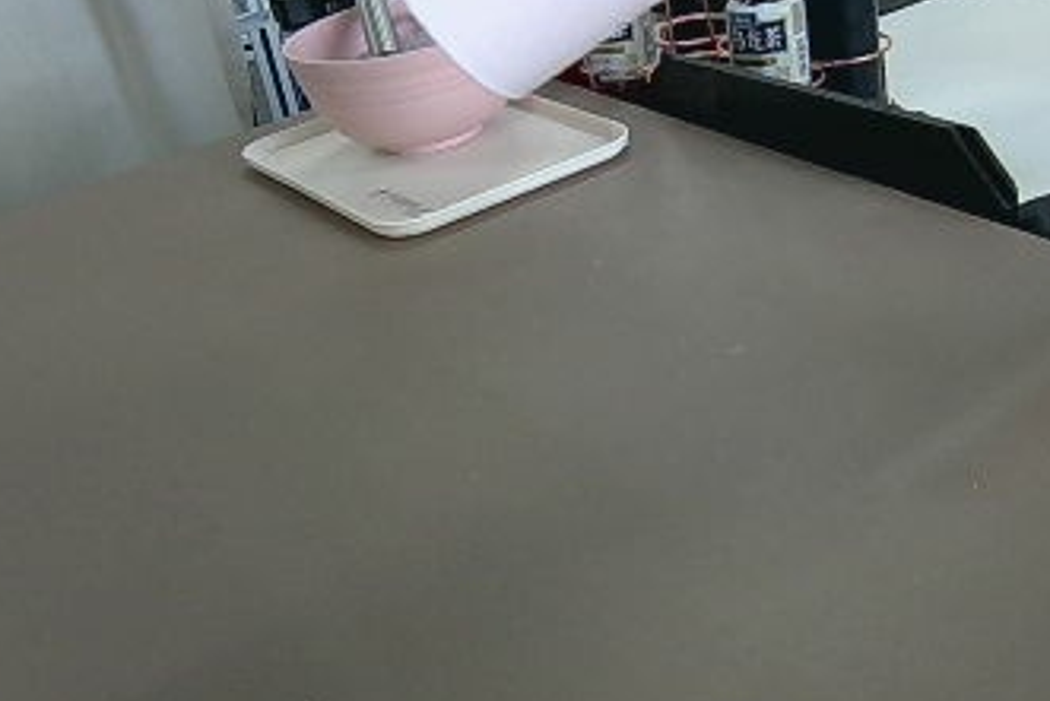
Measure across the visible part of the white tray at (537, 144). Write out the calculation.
Real size: about 26.4 cm
Edges: (286, 183), (618, 154)
Size in pixels = sqrt((618 - 286)^2 + (183 - 154)^2) = 333 px
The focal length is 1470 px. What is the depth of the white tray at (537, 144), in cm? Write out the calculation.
Depth = focal length * real size / size in pixels = 1470 * 26.4 / 333 = 116.5 cm
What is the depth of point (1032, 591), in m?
0.583
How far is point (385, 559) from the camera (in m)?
0.678
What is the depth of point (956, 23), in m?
1.622
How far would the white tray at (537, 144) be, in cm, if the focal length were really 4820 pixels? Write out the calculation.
Depth = focal length * real size / size in pixels = 4820 * 26.4 / 333 = 382.1 cm
